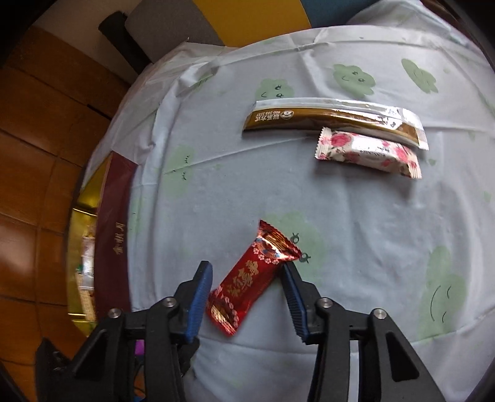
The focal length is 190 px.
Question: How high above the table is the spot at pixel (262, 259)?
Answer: 0.7 in

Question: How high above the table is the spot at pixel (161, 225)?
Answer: 0.0 in

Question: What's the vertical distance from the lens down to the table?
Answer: 5.2 in

